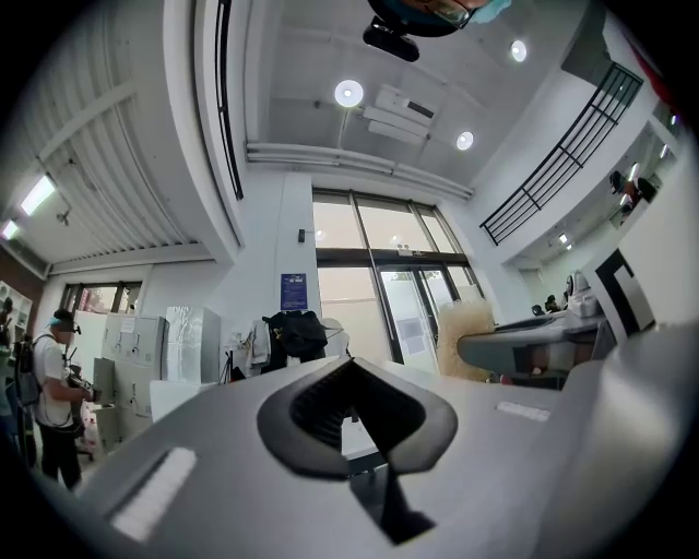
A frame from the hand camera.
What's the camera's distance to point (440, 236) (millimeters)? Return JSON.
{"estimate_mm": 3939}
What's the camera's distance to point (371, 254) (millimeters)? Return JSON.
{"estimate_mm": 2810}
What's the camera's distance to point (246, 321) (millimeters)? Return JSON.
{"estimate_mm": 1368}
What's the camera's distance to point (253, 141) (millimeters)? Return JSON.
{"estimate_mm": 2503}
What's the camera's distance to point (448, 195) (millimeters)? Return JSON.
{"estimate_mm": 4426}
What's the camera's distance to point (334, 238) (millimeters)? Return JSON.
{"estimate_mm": 2926}
